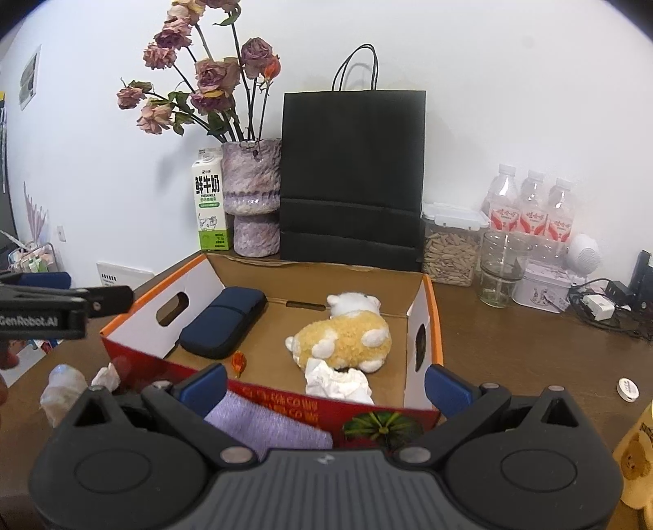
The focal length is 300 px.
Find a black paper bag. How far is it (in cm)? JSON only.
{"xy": [352, 149], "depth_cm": 45.9}
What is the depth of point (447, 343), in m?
0.37
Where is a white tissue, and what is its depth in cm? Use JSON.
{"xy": [350, 385], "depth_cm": 27.4}
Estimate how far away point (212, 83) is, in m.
0.37
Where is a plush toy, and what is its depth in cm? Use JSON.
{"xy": [354, 339], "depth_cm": 29.7}
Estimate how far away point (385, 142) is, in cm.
43.2
